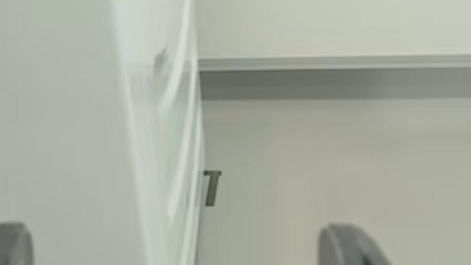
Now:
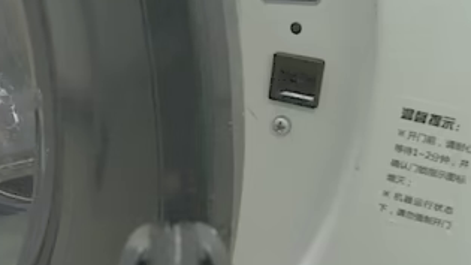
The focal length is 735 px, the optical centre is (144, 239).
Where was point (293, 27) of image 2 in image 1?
out of view
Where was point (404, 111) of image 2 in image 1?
out of view
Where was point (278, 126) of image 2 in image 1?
out of view
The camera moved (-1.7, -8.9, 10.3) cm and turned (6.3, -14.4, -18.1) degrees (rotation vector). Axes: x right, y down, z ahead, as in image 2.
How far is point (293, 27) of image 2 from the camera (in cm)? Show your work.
Match in image 1: out of view, so can't triangulate
Estimated depth ≈ 28.5 cm
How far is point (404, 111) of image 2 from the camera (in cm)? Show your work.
Match in image 1: out of view, so can't triangulate
Estimated depth ≈ 26.0 cm
